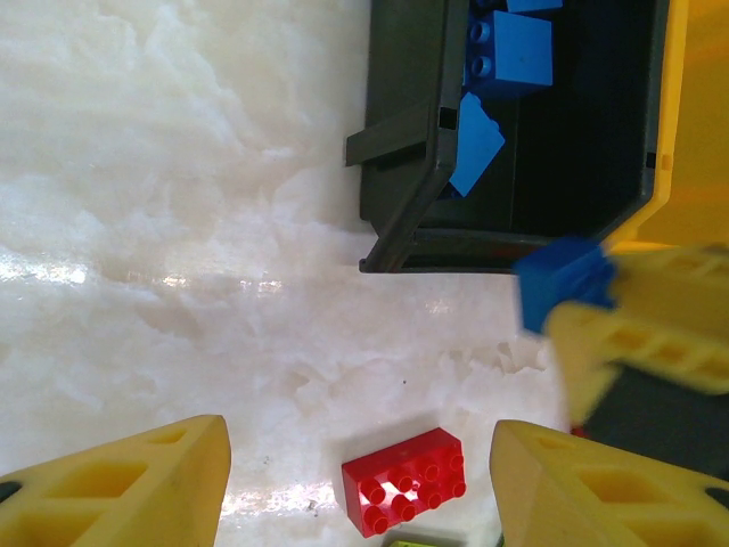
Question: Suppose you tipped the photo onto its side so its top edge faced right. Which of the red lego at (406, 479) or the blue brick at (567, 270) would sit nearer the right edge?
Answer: The blue brick

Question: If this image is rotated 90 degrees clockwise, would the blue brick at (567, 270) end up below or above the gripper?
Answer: Below

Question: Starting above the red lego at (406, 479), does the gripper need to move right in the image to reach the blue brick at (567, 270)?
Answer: Yes

